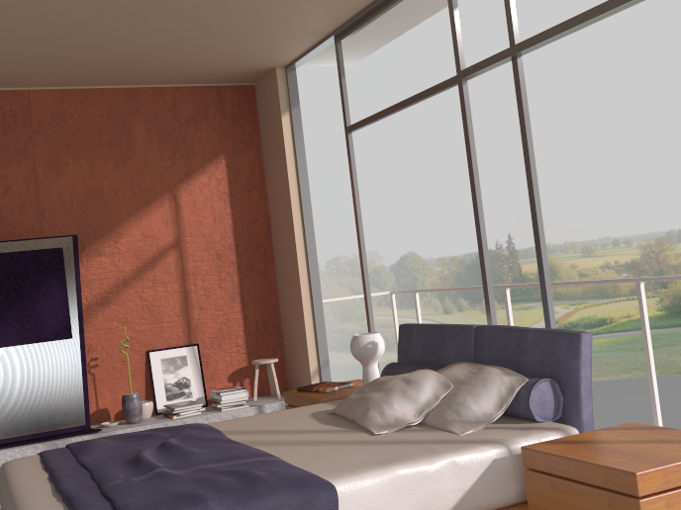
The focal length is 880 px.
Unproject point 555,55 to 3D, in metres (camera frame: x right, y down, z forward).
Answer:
(5.75, -5.33, 23.42)

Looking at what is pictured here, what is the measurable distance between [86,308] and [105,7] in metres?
2.86

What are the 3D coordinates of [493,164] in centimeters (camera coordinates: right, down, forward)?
(416, -247, 2389)

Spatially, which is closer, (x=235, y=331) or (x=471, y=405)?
(x=471, y=405)

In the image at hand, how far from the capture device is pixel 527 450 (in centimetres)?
341

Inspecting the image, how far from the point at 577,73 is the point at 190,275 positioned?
18.0m

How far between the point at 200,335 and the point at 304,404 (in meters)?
2.51

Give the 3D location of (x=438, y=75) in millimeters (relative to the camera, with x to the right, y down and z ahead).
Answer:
(2729, -4983, 24249)

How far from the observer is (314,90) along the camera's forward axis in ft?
82.7

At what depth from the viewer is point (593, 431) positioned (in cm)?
358

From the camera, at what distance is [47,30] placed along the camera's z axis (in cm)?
584

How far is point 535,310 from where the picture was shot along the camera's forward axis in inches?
932

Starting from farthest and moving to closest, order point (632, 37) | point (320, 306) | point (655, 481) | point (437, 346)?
point (632, 37) > point (320, 306) > point (437, 346) > point (655, 481)

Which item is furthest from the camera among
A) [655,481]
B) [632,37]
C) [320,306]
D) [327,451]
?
[632,37]

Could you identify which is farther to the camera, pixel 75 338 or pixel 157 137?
pixel 157 137

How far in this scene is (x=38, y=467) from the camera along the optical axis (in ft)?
13.5

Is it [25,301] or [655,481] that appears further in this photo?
[25,301]

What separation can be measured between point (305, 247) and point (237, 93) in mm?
1641

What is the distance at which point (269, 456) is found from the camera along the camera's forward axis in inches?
146

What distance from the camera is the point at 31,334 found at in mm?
6814

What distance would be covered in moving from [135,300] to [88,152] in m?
1.34

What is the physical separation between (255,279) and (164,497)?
4.99 m

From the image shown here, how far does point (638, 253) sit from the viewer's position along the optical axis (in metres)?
23.0
